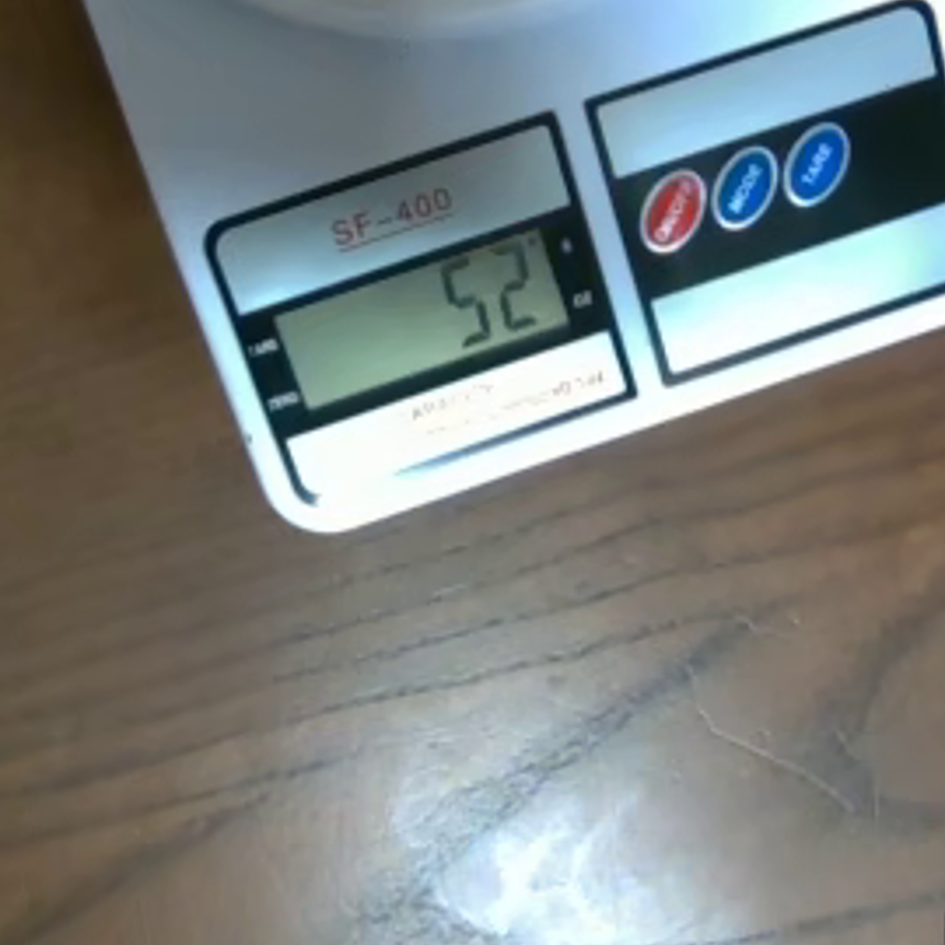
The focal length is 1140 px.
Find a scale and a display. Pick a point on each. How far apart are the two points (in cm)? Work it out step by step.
Scale: at (551, 99), depth ≈ 20.5 cm
Display: at (474, 302), depth ≈ 21.1 cm
Offset in the image plane ≈ 3.8 cm
Depth offset = 21.1 - 20.5 = 0.6 cm
Total distance = √(offset in the image plane² + depth offset²) = √(3.8² + 0.6²) = 3.8 cm
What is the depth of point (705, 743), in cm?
24.2
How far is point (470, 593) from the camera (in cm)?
23.4
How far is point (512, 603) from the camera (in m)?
0.23
